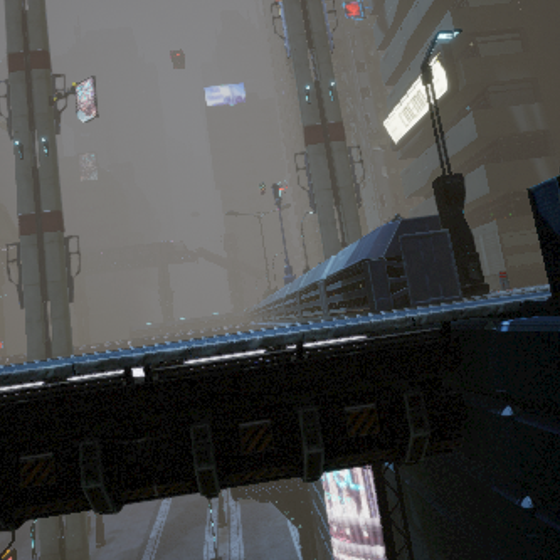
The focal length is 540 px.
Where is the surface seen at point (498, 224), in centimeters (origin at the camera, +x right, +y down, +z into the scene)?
(1122, -304, 2834)

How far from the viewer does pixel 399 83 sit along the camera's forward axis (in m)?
37.8

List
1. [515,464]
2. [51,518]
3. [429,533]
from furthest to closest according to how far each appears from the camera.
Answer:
[51,518], [429,533], [515,464]

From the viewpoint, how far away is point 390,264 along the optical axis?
12.3 meters

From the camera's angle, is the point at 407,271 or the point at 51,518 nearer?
the point at 407,271

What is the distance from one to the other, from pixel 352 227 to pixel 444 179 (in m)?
15.3

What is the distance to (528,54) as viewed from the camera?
29.3 metres

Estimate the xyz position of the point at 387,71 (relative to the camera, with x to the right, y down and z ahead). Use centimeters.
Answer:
(805, -1588, 3965)

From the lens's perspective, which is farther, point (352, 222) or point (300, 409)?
point (352, 222)

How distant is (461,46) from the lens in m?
30.6

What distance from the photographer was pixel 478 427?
22.9ft

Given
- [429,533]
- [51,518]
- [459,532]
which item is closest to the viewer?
[459,532]

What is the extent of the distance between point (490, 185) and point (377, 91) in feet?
108

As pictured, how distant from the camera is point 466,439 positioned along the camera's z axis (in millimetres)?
7388

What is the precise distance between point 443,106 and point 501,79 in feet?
12.1

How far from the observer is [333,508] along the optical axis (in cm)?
1958

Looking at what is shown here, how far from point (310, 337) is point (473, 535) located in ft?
13.2

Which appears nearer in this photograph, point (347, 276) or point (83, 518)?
point (347, 276)

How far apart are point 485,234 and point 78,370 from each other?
90.1 feet

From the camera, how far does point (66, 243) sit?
1068 inches

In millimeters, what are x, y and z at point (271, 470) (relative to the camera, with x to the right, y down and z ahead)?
(-128, 2357, 7107)

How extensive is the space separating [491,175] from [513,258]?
4411 mm

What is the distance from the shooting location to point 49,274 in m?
26.6
